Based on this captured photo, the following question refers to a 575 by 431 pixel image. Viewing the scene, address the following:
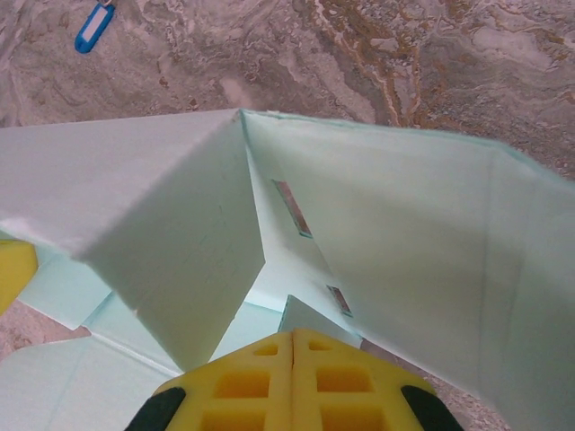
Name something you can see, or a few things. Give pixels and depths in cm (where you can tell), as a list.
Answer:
- paper box [405, 242]
- small blue tag [92, 27]: 28.8 cm

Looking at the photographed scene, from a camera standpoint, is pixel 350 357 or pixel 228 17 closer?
pixel 350 357

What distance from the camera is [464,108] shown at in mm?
181

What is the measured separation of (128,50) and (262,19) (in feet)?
0.38

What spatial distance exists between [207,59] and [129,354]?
0.19 meters

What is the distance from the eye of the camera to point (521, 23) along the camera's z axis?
17.6 cm

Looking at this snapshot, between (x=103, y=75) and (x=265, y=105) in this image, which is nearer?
(x=265, y=105)

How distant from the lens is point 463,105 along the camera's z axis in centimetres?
18.2

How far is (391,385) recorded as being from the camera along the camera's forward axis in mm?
63

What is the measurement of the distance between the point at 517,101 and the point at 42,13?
15.44 inches

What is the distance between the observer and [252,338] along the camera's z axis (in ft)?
0.55

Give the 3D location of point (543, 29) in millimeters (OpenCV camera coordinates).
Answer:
(126, -93, 173)

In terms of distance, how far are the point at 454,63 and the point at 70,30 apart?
313mm

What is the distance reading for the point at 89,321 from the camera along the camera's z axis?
0.611 ft

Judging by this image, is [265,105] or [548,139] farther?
[265,105]

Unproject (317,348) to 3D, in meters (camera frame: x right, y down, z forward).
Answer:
(0.007, 0.031, 0.081)

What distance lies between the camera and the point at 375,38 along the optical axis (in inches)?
7.99

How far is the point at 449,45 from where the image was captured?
0.615 ft
